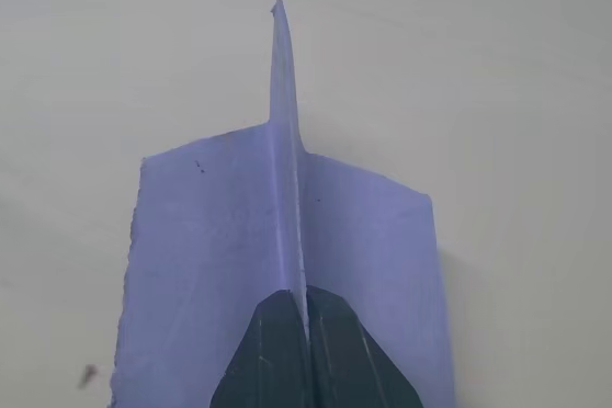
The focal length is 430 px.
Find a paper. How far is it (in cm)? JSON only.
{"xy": [242, 214], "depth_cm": 12.7}
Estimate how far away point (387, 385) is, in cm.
6.5
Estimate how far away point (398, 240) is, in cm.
12.2
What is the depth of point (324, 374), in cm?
6.6
